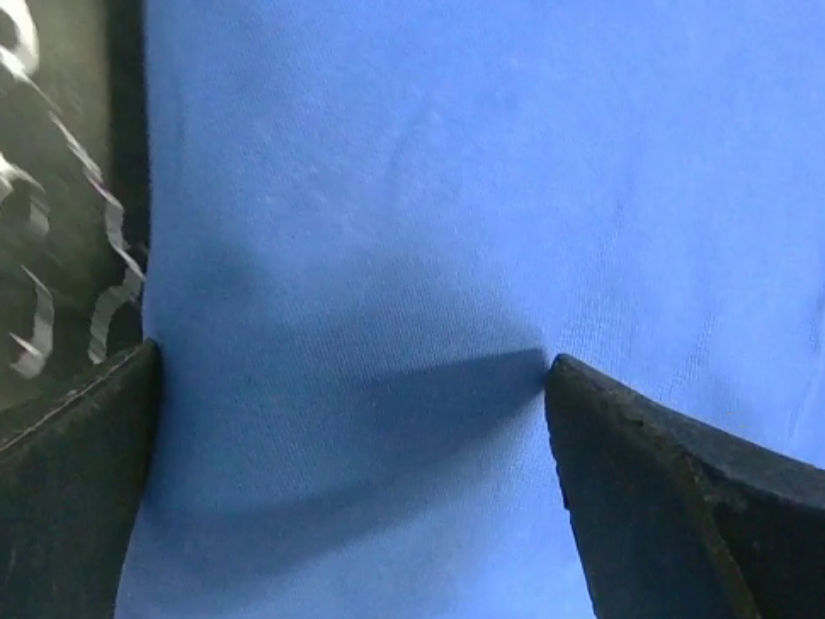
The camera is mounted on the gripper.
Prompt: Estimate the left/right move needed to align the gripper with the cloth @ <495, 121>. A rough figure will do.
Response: Compared with the fingertips, the cloth @ <495, 121> sits off to the side by 3 centimeters to the right.

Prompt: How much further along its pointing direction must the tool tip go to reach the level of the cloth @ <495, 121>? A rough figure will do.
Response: For the fingertips to be even with the cloth @ <495, 121>, the arm must advance 3 centimeters.

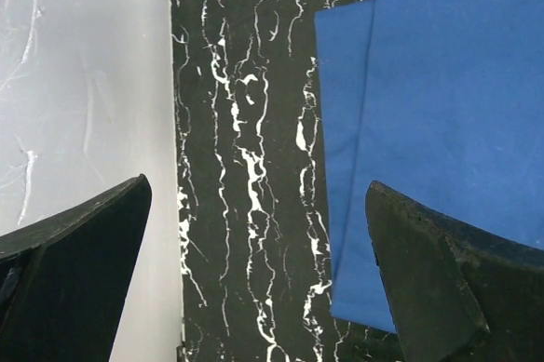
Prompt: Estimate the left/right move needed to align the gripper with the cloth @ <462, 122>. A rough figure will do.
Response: Compared with the fingertips, the cloth @ <462, 122> sits off to the side by 15 centimeters to the right.

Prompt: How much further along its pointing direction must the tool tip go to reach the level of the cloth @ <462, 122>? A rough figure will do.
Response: For the fingertips to be even with the cloth @ <462, 122>, the arm must advance 10 centimeters.

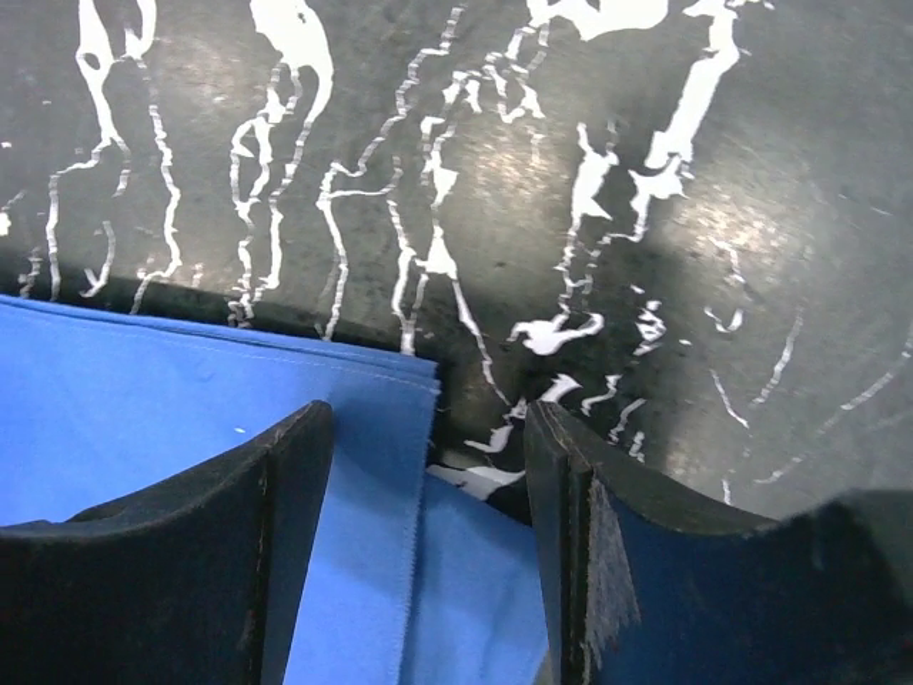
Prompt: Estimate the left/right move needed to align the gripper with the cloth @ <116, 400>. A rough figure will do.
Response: Compared with the fingertips, the cloth @ <116, 400> sits off to the side by 9 centimeters to the left.

